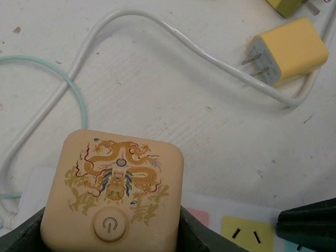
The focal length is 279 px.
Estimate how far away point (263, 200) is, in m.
0.213
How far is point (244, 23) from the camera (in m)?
0.240
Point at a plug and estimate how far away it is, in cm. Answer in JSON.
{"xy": [115, 197], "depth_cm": 11.1}
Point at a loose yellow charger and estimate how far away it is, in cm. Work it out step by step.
Position in the image: (289, 51)
Endpoints: (272, 28), (294, 78)
Span in the image = √((294 - 272)² + (78 - 28)²) = 55 px
Actual span ≈ 4.1 cm
Depth = focal length · actual span / span in the image = 279 · 4.1 / 55 = 20.8 cm
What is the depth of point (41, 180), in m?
0.183
